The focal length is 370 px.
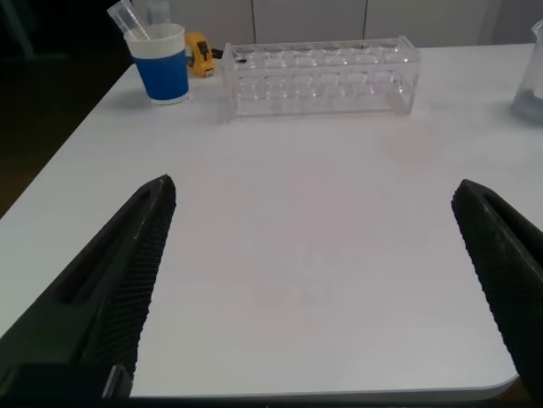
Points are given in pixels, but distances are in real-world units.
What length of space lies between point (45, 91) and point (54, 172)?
2477 millimetres

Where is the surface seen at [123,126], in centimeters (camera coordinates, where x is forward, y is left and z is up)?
(47.8, 19.2, 10.1)

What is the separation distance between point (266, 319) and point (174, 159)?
23.1 cm

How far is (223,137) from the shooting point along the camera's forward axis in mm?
443

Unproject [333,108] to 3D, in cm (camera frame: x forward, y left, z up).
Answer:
(47.2, -8.0, 12.4)

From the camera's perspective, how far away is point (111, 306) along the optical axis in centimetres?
7.5

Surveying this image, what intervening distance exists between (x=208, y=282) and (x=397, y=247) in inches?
6.06

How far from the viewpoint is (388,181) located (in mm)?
362

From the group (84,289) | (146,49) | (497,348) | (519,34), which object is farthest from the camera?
(519,34)

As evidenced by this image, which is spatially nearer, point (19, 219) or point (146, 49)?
point (19, 219)

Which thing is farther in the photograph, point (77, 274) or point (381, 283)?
point (381, 283)

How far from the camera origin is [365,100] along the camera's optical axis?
0.47 meters

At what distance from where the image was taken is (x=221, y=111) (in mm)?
495

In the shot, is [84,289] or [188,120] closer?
[84,289]

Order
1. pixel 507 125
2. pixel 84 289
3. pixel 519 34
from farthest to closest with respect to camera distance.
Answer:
pixel 519 34, pixel 507 125, pixel 84 289

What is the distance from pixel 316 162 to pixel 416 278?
0.17 metres

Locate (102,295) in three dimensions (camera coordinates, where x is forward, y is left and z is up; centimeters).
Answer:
(7.4, 3.4, -1.8)

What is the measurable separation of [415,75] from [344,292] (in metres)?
0.30

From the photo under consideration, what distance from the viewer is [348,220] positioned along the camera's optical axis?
0.32 metres

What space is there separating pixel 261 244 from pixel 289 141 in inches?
6.48

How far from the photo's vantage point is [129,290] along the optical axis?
8.3 centimetres

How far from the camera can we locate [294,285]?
10.84 inches

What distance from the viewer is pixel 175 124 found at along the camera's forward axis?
1.563 ft
